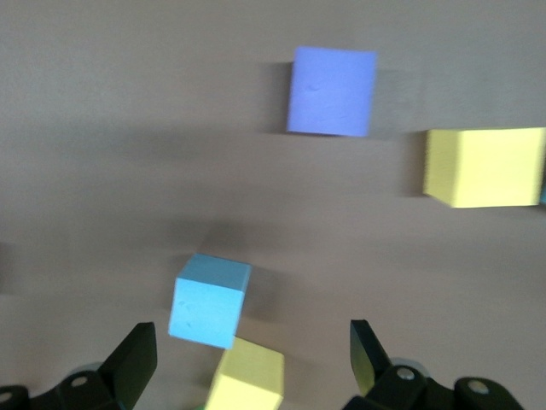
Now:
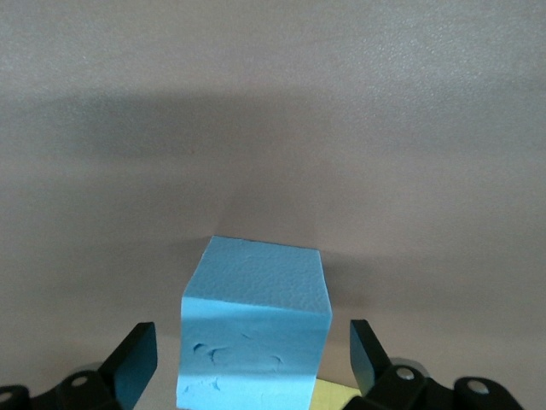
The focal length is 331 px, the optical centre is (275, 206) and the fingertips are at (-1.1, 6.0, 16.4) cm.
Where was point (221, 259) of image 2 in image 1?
[197, 264]
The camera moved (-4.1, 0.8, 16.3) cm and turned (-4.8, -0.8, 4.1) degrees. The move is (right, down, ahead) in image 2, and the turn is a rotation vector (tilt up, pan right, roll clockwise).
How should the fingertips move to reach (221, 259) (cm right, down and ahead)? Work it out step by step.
Same point in image 1: (197, 264)
Lens distortion: small
Corrected for the turn = (197, 264) rotated by (4.8, 0.8, -4.1) degrees = (206, 241)
Disparity in y = 241 - 259 = -18 px
Pixels from centre = 241 - 206 = 35 px
Depth = (focal length * move down - pixels from centre * move ahead) / disparity = (331 * 0.8 - 35 * 16.3) / (-18) = (264.8 - 570.5) / (-18) = -305.7 / (-18) = 17.0 cm
Right of the camera = (x - centre x) * depth / focal length = (221 - 275) * 17.0 / 331 = -2.8 cm
Down from the camera = (y - centre y) * depth / focal length = (259 - 206) * 17.0 / 331 = 2.7 cm
From the fingertips = (right, down, depth) - fingertips = (-2.8, 2.7, 17.0) - (-1.1, 6.0, 16.4) = (-1.7, -3.3, 0.6) cm
Between the fingers? no
